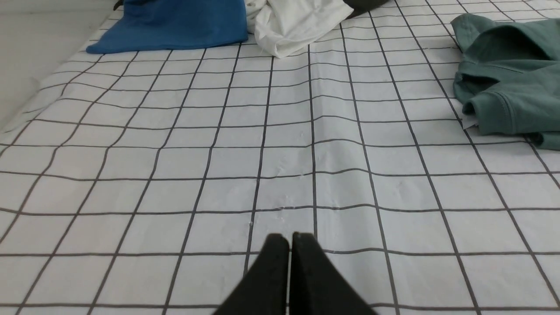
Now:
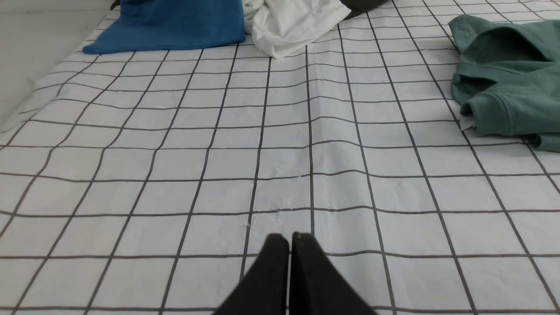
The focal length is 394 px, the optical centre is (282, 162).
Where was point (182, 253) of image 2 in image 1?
[185, 250]
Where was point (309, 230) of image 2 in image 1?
[311, 228]
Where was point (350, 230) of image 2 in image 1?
[352, 228]
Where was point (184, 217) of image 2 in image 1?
[188, 215]
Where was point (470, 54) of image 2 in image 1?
[472, 53]
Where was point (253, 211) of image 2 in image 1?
[256, 209]
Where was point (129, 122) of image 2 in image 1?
[133, 121]
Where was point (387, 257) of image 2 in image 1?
[390, 255]
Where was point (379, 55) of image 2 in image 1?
[381, 54]
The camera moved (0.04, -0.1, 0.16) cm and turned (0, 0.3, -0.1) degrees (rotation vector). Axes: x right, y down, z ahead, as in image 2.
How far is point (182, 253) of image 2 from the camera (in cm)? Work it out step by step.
In image 1: (185, 250)
Lens distortion: small
With the camera's turn undone = (185, 250) rotated by (0, -0.3, 0.1) degrees = (183, 250)
Parallax in y = 250 - 253 = -3 px, too small to triangulate
Depth ≈ 27.6 cm
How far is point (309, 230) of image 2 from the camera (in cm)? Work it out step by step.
In image 1: (311, 228)
Lens distortion: small
With the camera's turn undone = (311, 228) rotated by (0, -0.3, 0.1) degrees = (309, 228)
Parallax in y = 228 - 230 = -2 px, too small to triangulate
Depth ≈ 28.6 cm
